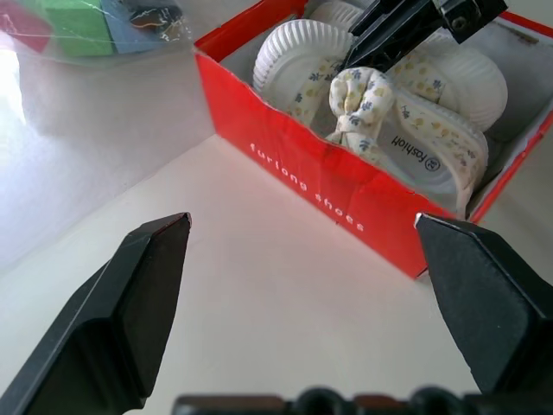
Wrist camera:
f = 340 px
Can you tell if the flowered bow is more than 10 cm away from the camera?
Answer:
yes
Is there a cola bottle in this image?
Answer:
no
